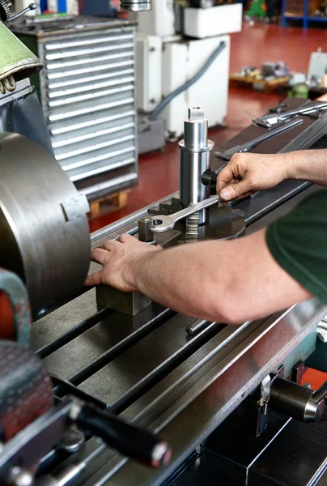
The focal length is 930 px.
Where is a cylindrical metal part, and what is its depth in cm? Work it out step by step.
Pixel: (194, 160)
Edges: (197, 107), (199, 223)
Size in the image = √((199 − 197)² + (223 − 107)²) = 116 px
True size ≈ 20.4 cm
Distance = focal length × true size / size in the image = 930 × 20.4 / 116 = 163.6 cm
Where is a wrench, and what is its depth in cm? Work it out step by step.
Pixel: (180, 215)
Edges: (150, 228), (219, 198)
Size in the image = √((219 − 150)² + (228 − 198)²) = 75 px
True size ≈ 12.9 cm
Distance = focal length × true size / size in the image = 930 × 12.9 / 75 = 160.0 cm
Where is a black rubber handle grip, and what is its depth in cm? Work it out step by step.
Pixel: (125, 436)
Edges: (79, 413), (169, 460)
Size in the image = √((169 − 79)² + (460 − 413)²) = 102 px
True size ≈ 12.7 cm
Distance = focal length × true size / size in the image = 930 × 12.7 / 102 = 115.8 cm
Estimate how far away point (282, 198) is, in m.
1.916
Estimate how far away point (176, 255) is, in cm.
141.4
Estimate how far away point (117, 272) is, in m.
1.497
